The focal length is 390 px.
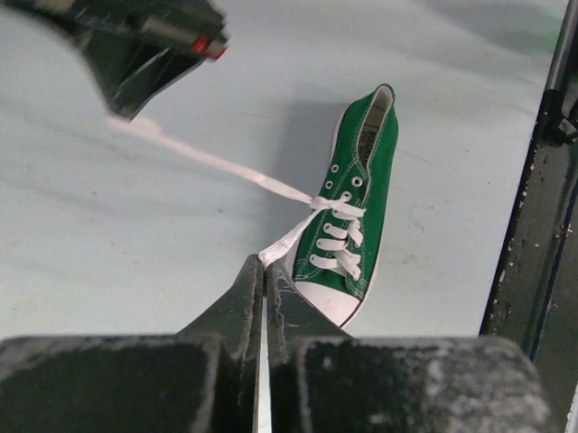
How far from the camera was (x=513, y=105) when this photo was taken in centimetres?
47.1

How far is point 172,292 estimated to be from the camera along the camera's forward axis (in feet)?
1.349

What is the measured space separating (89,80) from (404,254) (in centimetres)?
39.9

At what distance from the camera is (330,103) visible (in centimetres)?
44.4

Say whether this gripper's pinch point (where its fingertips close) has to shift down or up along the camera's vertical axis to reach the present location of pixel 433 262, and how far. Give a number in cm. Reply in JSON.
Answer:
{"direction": "down", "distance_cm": 3.4}

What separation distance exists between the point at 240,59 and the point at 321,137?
0.126 m

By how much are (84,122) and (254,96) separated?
0.187 meters

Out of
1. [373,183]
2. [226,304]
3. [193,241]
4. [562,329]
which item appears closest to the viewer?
[226,304]

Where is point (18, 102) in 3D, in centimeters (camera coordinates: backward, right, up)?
(-40.3, -29.2, 12.3)

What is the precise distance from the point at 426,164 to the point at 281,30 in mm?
227

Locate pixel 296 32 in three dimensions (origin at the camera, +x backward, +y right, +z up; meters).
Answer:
(-0.444, 0.008, 0.210)

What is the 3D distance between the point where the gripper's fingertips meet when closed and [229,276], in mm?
281

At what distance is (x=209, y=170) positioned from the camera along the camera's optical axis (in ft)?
1.389

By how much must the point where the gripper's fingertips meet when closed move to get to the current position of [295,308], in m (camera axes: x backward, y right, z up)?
(0.056, 0.011, -0.004)

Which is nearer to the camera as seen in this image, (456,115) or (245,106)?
(245,106)

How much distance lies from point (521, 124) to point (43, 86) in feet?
1.794

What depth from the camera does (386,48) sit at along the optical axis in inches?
17.95

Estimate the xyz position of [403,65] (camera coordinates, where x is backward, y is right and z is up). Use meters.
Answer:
(-0.457, 0.133, 0.176)

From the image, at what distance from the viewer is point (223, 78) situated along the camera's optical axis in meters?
0.431

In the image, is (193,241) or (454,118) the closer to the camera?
(193,241)

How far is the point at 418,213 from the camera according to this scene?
1.474 ft

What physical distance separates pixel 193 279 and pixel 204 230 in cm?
5.4

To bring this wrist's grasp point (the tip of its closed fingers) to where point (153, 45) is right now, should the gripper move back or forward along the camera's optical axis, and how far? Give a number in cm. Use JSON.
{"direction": "forward", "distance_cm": 4.8}

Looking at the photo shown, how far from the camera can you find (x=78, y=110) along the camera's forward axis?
0.410 metres

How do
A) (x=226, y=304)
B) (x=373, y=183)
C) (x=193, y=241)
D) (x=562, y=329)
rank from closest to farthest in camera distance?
(x=226, y=304), (x=373, y=183), (x=193, y=241), (x=562, y=329)

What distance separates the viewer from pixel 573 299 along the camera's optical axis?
1.513 ft

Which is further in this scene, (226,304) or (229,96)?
(229,96)
